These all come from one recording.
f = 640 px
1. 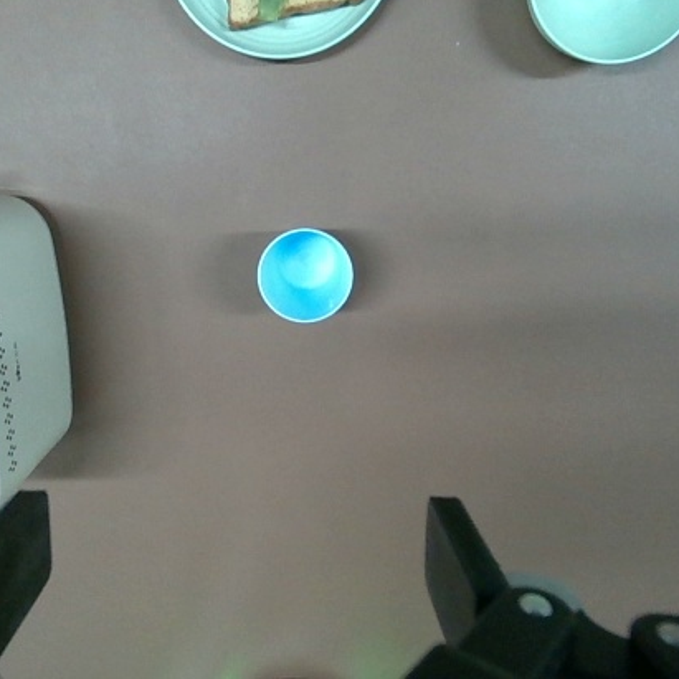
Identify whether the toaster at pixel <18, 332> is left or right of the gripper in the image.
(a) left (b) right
a

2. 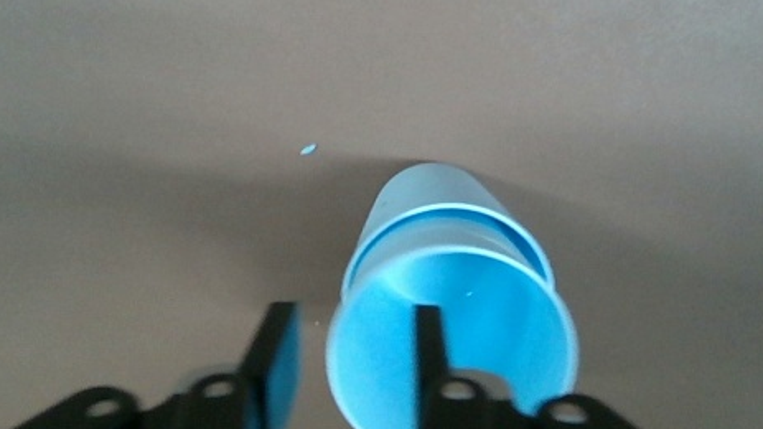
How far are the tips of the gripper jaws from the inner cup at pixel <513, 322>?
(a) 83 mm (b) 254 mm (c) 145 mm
a

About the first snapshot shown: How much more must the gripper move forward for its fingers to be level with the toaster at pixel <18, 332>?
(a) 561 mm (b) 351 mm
b

